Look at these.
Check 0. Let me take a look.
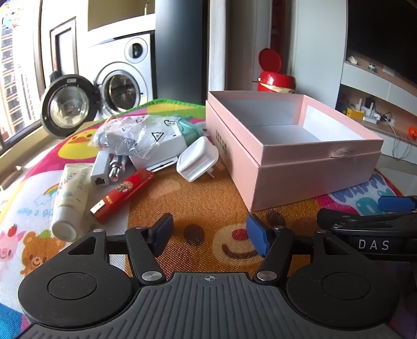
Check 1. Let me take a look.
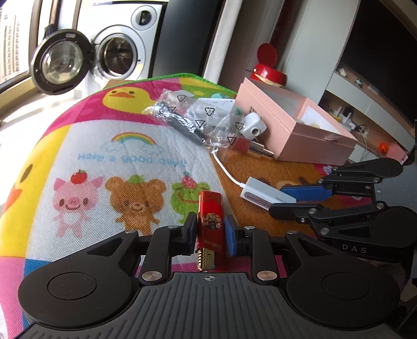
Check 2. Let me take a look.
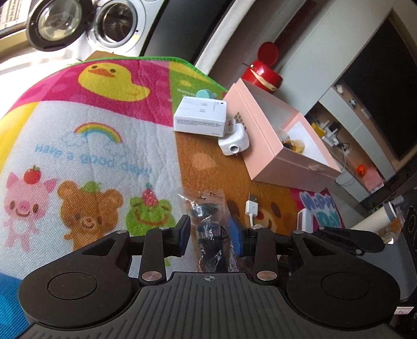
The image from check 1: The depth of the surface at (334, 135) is 276 mm.
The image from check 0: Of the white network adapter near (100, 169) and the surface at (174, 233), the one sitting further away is the white network adapter near (100, 169).
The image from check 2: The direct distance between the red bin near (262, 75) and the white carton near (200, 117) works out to 1076 mm.
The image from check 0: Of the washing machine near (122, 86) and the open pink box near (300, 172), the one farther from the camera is the washing machine.
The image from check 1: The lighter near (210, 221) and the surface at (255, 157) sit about 155 mm from each other.
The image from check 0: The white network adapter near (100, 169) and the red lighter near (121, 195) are 51 mm apart.
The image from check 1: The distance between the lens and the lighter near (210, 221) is 150 mm.
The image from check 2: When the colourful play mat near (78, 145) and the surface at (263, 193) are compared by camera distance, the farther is the surface at (263, 193).
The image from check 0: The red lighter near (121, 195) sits 178 mm from the camera.
